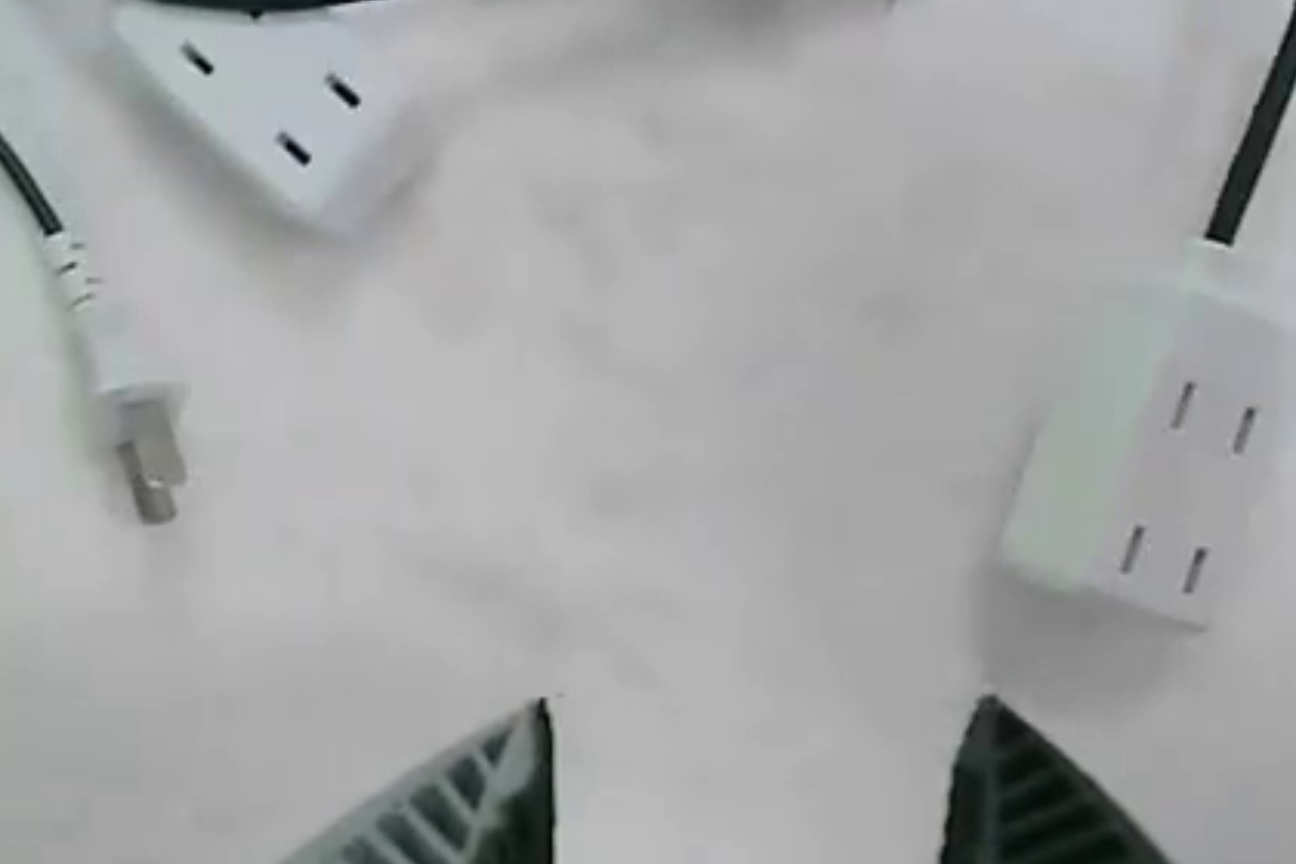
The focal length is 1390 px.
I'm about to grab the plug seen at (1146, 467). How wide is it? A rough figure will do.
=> approximately 3 cm
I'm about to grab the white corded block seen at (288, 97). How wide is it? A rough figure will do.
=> approximately 3 cm
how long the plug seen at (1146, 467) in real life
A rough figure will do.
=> approximately 6 cm
